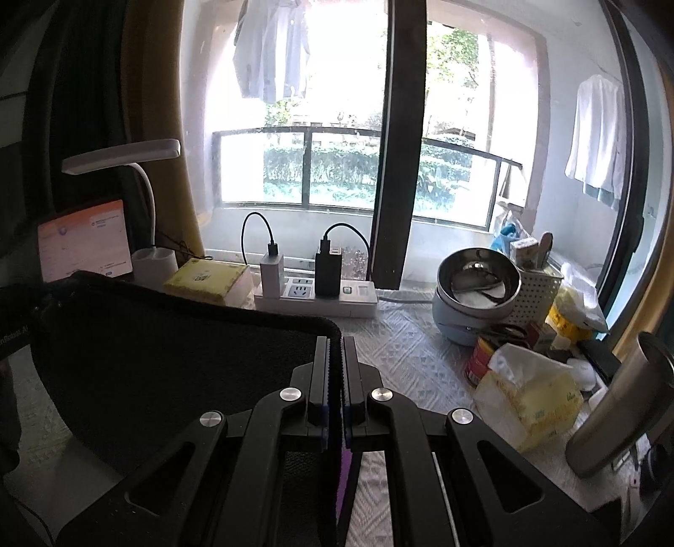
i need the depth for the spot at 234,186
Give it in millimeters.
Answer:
510 mm
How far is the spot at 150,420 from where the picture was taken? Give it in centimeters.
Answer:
10.2 cm
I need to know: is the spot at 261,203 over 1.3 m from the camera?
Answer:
no
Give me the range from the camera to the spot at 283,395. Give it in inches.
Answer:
3.0 in
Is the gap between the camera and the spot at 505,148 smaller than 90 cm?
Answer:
no
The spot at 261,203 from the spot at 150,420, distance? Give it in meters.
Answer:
0.496 m
